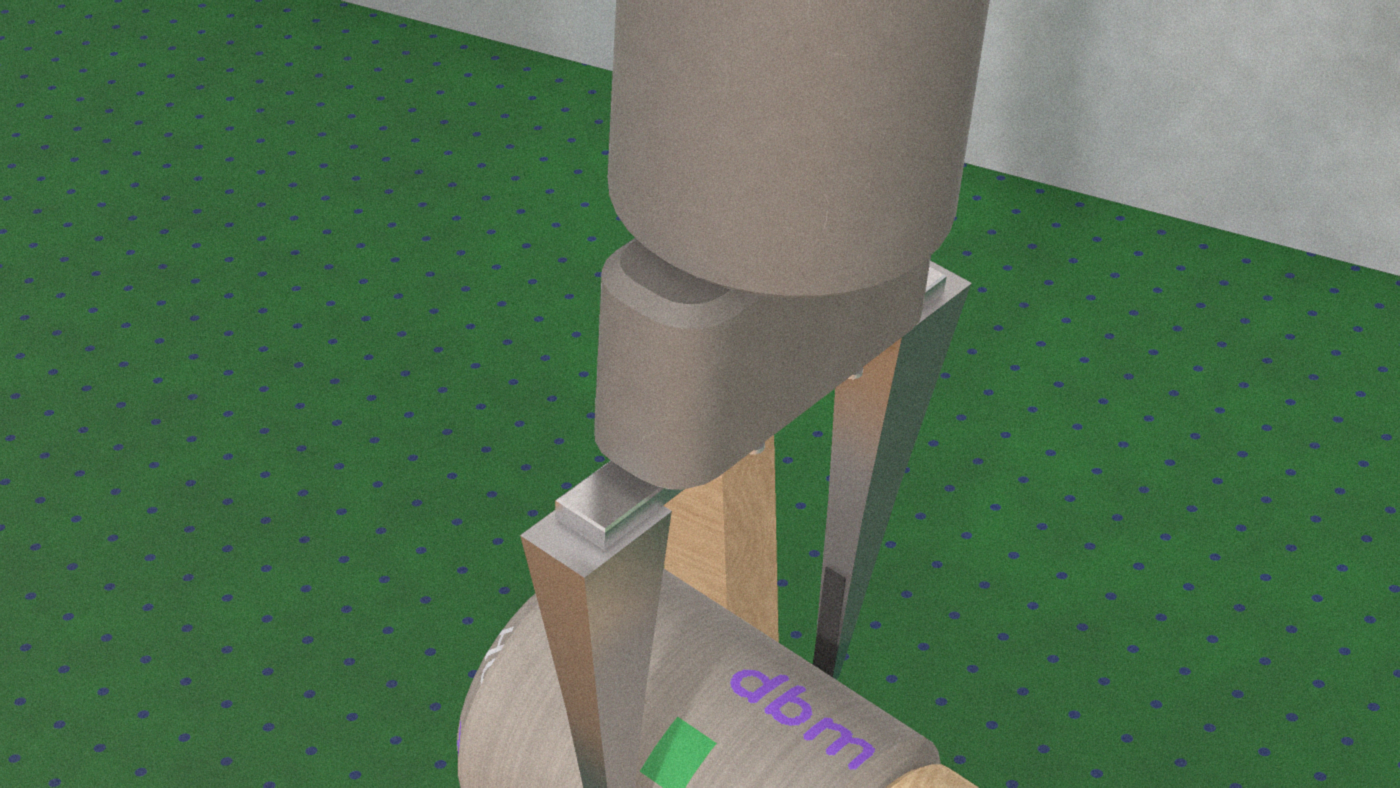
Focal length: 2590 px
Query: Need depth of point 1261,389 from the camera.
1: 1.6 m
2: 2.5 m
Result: 2
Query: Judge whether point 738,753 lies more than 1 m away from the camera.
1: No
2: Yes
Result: 1
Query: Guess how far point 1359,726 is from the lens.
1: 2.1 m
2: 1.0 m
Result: 1
